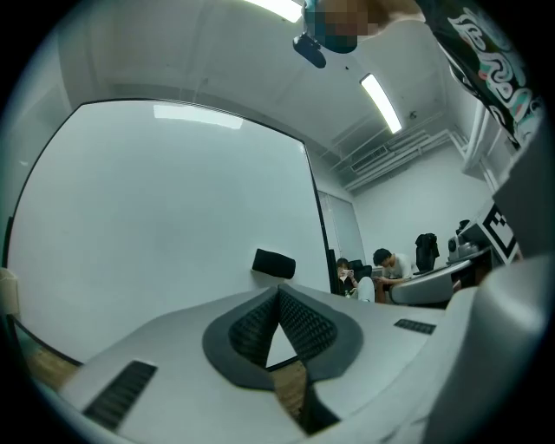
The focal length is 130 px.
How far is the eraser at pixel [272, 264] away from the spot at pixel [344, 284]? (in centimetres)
~174.7 centimetres
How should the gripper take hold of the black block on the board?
Grip it gently by its opposite sides.
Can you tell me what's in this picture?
A fisheye view from a gripper facing a large blank whiteboard with a black eraser on it, with people at desks in the background and someone in a patterned top close by at the upper right.
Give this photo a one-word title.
Whiteboard
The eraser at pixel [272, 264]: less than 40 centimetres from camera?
Yes
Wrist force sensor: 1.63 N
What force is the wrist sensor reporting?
1.63 N
